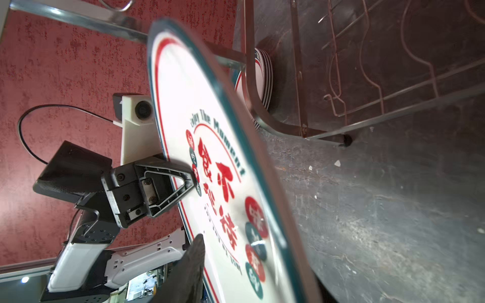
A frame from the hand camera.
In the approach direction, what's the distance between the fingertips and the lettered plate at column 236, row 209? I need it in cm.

0.9 centimetres

